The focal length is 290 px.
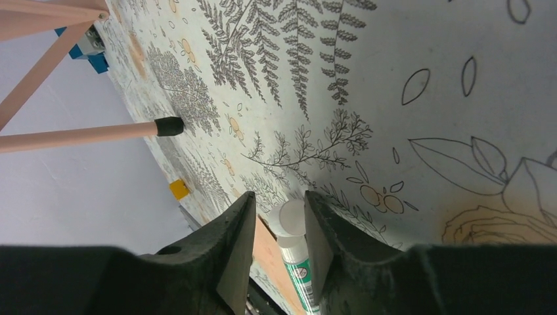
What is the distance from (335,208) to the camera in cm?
13.7

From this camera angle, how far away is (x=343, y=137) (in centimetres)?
10.7

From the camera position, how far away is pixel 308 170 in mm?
140

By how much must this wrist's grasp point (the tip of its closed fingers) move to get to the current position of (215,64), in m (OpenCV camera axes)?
(-0.037, -0.074, 0.014)

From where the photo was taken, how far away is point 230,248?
0.075 metres

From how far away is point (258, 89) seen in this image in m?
0.139

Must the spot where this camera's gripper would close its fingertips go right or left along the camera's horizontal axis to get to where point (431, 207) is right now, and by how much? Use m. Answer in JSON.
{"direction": "right", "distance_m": 0.049}

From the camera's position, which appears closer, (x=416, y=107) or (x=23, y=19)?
(x=416, y=107)

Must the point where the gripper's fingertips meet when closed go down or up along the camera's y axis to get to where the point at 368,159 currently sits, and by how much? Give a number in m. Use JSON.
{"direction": "up", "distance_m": 0.019}

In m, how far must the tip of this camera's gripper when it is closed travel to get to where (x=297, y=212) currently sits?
0.021

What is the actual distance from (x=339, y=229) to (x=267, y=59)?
76 millimetres

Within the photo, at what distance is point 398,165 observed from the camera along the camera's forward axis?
0.092m

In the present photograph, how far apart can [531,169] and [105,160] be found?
2.754 ft

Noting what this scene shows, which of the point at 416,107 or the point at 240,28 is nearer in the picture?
the point at 416,107

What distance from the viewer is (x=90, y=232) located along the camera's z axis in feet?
2.404

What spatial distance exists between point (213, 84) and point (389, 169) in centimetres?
12.6

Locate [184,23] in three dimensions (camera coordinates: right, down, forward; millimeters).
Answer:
(-58, -82, 169)

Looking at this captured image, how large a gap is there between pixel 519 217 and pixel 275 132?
4.07 inches

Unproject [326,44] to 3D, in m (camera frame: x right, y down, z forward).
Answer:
(0.015, -0.037, 0.091)

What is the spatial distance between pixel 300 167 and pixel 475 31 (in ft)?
0.317

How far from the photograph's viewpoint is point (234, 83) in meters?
0.155

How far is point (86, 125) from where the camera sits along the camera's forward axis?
69.2 cm

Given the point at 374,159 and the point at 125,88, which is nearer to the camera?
the point at 374,159

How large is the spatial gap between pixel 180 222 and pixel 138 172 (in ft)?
0.649

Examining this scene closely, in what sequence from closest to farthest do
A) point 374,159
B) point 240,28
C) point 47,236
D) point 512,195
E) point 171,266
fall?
point 171,266 < point 512,195 < point 374,159 < point 240,28 < point 47,236

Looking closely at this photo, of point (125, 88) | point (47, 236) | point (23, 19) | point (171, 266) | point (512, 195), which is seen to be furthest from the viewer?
point (47, 236)

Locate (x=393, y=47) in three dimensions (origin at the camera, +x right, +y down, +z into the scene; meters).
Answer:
(0.029, -0.030, 0.074)
